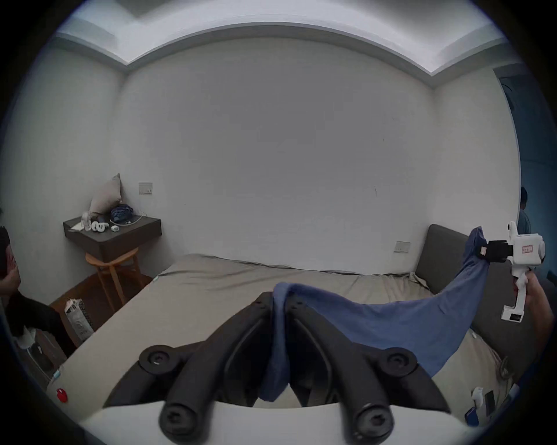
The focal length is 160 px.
[INFO] the spot at pixel (323, 334) depth (centimeters): 6
[INFO] camera depth of the spot at pixel (321, 146) (centimeters): 98
[INFO] estimated depth of the spot at pixel (393, 191) (centimeters): 101
[INFO] straight-line distance the spot at pixel (321, 146) to the spot at pixel (385, 229) (centimeters): 78
[INFO] camera range to the spot at pixel (310, 281) (centimeters): 102
[INFO] measured depth of the spot at pixel (273, 125) (centimeters): 96
